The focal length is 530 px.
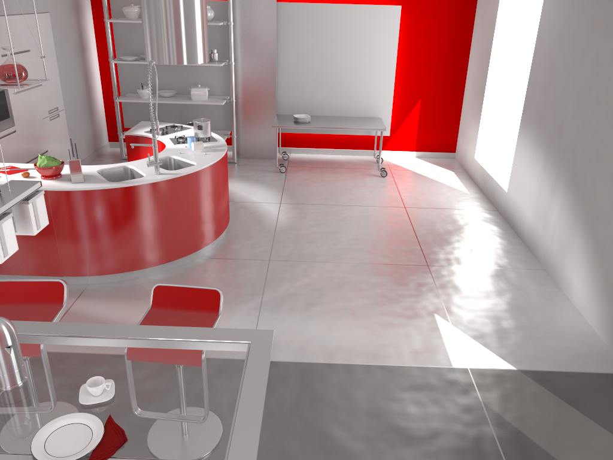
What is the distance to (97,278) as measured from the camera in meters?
4.54

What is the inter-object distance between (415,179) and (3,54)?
5154 mm

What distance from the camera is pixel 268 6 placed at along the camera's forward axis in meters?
7.22

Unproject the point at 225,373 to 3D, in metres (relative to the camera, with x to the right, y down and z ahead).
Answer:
(-0.31, 0.54, 2.01)

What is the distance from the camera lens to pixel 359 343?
387cm

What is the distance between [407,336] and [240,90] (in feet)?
16.3

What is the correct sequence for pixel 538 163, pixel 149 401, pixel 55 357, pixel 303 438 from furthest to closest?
pixel 538 163 > pixel 303 438 > pixel 55 357 > pixel 149 401

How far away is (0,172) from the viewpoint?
4457mm

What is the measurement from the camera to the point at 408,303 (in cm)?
439

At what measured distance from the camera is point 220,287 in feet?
14.9

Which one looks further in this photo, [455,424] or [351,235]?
[351,235]

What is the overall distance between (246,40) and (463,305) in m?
4.93

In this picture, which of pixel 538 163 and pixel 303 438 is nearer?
pixel 303 438

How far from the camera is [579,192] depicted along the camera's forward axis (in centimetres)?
441

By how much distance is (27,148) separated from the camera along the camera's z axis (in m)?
6.05

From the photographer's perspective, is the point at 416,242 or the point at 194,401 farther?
the point at 416,242

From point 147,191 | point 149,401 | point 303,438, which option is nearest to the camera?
point 149,401

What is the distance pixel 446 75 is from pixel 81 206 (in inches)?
225

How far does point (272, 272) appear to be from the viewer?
15.8 feet

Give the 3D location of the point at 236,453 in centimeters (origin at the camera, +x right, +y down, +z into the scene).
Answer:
(-22, 70, 166)

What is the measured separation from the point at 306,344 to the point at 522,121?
3.56m

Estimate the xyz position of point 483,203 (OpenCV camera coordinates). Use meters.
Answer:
(2.20, -0.33, 6.58)

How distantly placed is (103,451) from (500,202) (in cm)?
556
